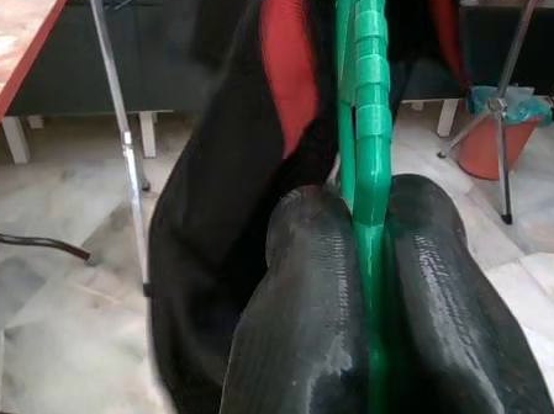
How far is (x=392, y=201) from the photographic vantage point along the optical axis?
0.084 meters

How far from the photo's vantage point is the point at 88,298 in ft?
3.918

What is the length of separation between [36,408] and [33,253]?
429 millimetres

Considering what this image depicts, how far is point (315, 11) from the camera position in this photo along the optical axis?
0.124 metres

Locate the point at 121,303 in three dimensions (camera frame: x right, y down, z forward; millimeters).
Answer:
(-351, 219, 1185)

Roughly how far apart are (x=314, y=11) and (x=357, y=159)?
62 millimetres

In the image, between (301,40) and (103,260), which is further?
(103,260)

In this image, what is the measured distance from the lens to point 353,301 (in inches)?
2.48

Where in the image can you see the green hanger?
[365,68]

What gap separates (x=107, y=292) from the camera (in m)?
1.209

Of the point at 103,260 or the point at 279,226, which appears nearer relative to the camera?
the point at 279,226

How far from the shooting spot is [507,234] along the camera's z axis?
142.1cm

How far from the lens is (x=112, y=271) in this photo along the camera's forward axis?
1.259 meters

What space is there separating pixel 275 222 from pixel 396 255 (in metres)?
0.023

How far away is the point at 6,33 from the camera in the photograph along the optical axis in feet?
2.093

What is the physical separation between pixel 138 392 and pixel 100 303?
0.251m

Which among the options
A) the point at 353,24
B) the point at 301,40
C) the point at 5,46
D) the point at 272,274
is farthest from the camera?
the point at 5,46

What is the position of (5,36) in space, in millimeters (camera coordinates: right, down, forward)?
(-331, -210, 629)
